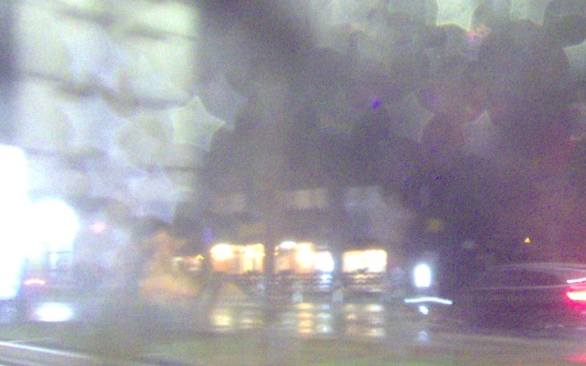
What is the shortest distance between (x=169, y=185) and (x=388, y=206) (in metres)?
26.2

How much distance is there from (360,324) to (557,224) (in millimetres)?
17168

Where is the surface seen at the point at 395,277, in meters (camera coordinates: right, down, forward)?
(4.80, 4.32, 33.29)

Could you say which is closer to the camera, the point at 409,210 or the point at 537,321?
the point at 537,321

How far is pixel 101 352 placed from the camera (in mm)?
11421

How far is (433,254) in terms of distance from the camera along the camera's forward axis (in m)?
37.5

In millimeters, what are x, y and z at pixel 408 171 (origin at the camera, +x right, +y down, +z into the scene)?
(5978, -622, 36509)

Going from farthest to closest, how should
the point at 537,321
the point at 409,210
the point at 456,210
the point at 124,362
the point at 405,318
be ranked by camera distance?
the point at 456,210 → the point at 409,210 → the point at 405,318 → the point at 537,321 → the point at 124,362

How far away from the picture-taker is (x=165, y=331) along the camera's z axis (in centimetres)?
1423

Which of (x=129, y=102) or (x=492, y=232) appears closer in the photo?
(x=129, y=102)

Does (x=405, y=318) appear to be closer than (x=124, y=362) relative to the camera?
No

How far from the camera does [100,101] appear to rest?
10.9 m

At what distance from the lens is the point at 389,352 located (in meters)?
9.46

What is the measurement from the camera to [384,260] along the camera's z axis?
36590 millimetres

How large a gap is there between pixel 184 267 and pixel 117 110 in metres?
21.7

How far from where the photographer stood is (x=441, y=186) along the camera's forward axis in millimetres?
39591

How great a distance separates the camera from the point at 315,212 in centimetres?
3934

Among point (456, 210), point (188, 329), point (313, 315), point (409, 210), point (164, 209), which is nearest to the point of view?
point (188, 329)

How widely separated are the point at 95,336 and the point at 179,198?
390 cm

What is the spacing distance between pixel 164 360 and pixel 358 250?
35240 mm

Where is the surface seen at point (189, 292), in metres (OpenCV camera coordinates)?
(-4.25, 4.52, 31.13)

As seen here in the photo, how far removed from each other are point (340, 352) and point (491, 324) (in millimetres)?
5023

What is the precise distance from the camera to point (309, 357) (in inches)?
381
